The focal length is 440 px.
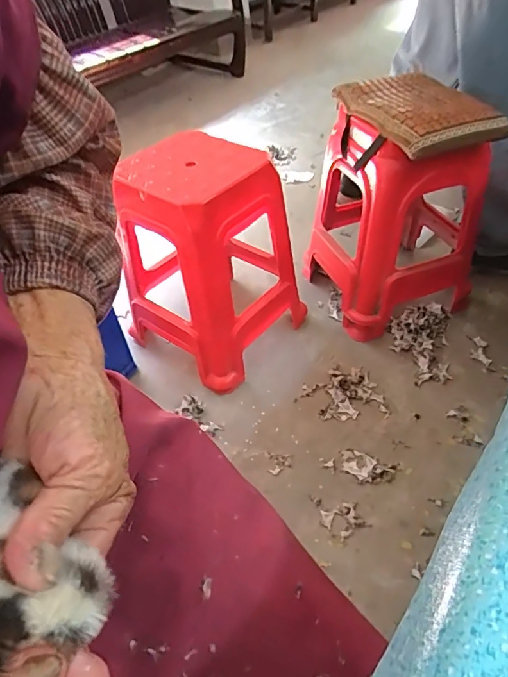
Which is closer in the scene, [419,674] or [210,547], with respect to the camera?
[419,674]

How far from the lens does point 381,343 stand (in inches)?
48.61

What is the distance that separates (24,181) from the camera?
0.914 ft

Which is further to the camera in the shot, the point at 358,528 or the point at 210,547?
the point at 358,528

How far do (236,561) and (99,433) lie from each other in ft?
0.430

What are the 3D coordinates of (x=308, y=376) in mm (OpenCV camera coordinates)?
(148, 104, 1167)

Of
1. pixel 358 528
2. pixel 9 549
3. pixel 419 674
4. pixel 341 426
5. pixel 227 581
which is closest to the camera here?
pixel 419 674

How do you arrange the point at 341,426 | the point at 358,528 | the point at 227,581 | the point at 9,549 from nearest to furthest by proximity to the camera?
the point at 9,549, the point at 227,581, the point at 358,528, the point at 341,426

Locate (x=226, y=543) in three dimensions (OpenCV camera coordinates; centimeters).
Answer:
(-1.7, 13.4, 27.9)

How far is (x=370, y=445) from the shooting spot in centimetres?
102.2

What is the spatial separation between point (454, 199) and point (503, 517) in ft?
5.621

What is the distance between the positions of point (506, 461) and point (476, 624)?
6.9cm

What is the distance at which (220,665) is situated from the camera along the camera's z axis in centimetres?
24.5

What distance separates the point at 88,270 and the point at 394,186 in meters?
0.914

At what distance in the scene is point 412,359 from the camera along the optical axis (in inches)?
47.02

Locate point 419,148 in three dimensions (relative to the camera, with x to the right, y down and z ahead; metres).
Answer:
(0.342, -0.388, 0.921)

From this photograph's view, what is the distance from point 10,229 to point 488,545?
11.00 inches

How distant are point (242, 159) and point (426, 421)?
74.9 centimetres

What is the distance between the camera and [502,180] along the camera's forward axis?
1.279 metres

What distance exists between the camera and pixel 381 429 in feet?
3.459

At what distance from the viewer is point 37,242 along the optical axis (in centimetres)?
25.8

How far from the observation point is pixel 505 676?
0.386 feet
